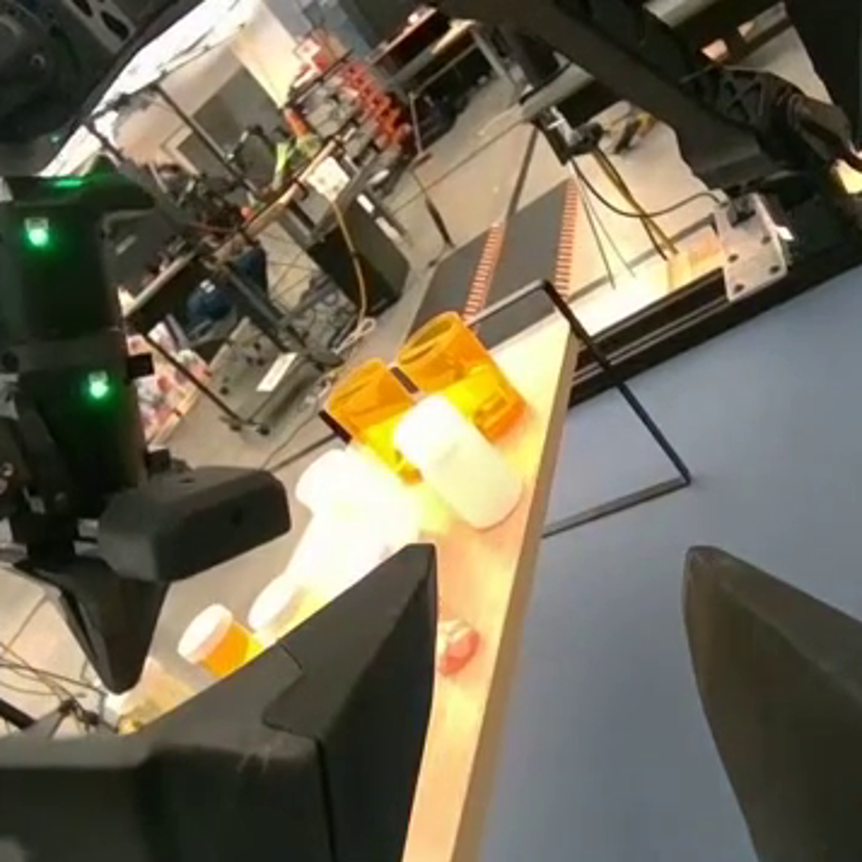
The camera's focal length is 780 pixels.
Would the gripper still be short of the orange bottle @ (450, 370) after advancing 0.18 m in the direction it points? (yes/no)
=> yes
In the wrist-mounted camera's picture, how far above or below the tool's aim does the white cap @ (208, 628) appear in m?
=> down 0.138
How far does the TCP still need to travel forward to reach the level of the white cap @ (208, 628) in m? Number only.
=> 0.195
right shift needed to reach the orange bottle @ (450, 370)? (yes/no)
=> no
The white cap @ (208, 628) right of the gripper? (yes/no)
=> no
